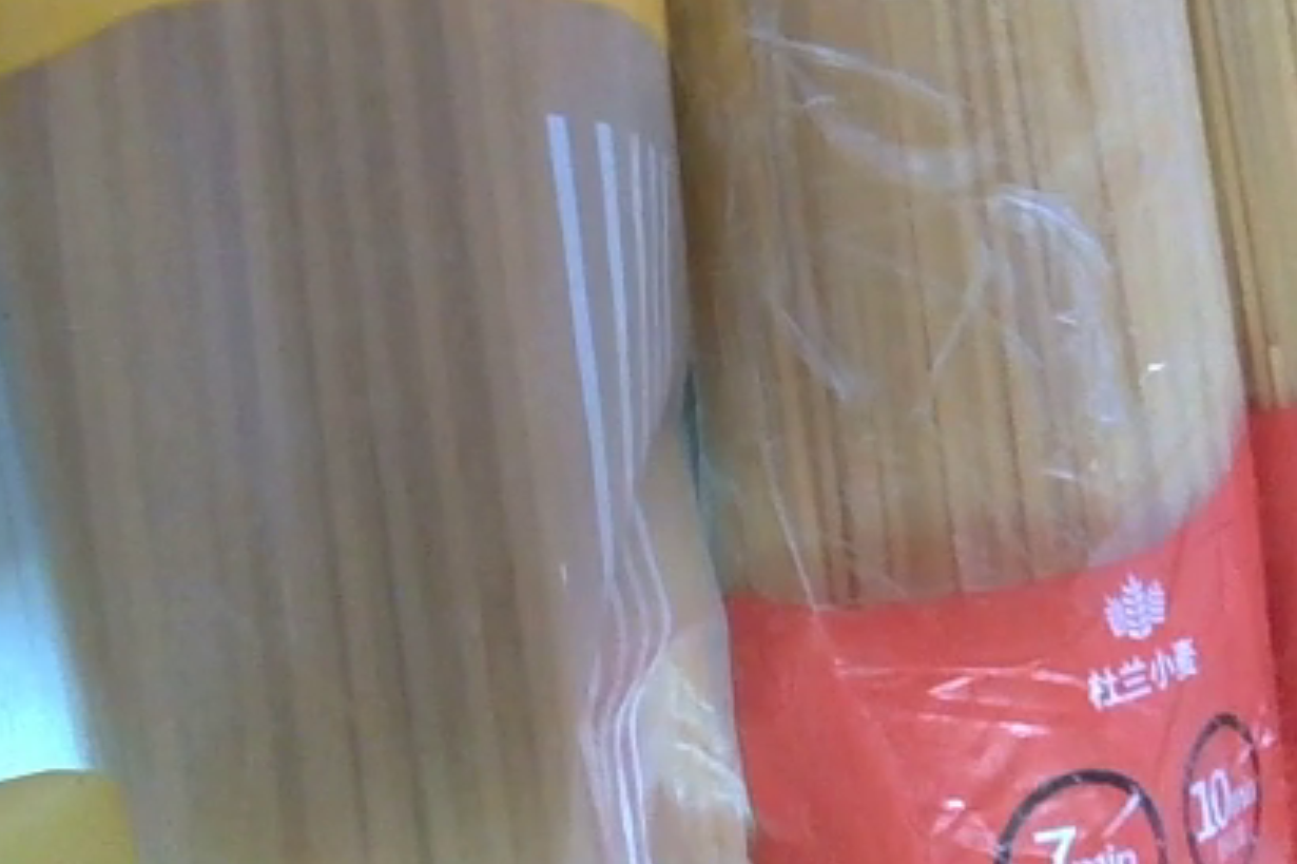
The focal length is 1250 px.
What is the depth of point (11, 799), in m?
0.082
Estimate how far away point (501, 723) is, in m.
0.100
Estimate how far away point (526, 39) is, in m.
0.104
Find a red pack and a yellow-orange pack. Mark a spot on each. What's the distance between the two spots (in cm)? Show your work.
Red pack: pixel (988, 406), depth ≈ 13.8 cm
Yellow-orange pack: pixel (324, 444), depth ≈ 9.7 cm
Offset across the image ≈ 6.0 cm
Depth offset = 13.8 - 9.7 = 4.1 cm
Distance = √(offset across the image² + depth offset²) = √(6.0² + 4.1²) = 7.3 cm
